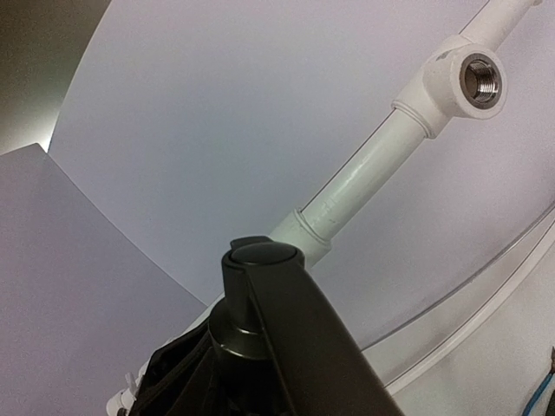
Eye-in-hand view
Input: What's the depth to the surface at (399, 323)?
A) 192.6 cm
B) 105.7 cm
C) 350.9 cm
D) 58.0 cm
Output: D) 58.0 cm
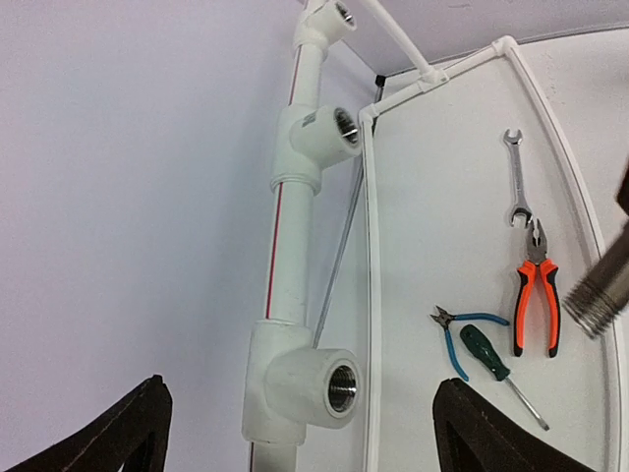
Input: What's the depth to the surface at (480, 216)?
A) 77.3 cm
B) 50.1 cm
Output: B) 50.1 cm
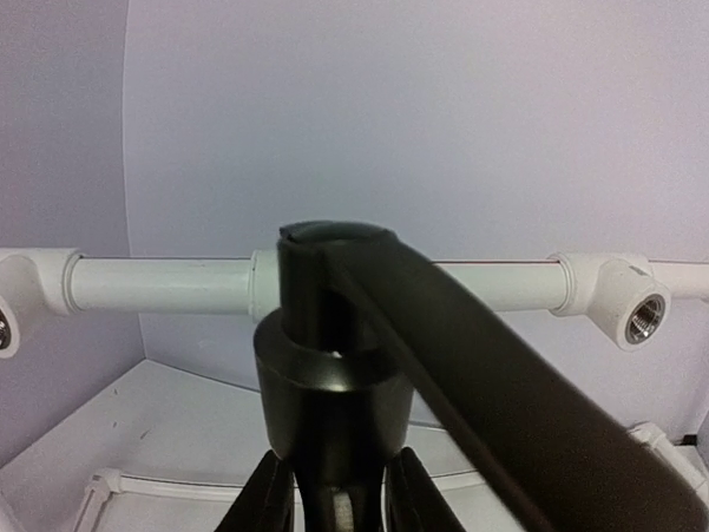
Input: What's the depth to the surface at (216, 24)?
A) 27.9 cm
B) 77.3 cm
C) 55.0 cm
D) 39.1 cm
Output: C) 55.0 cm
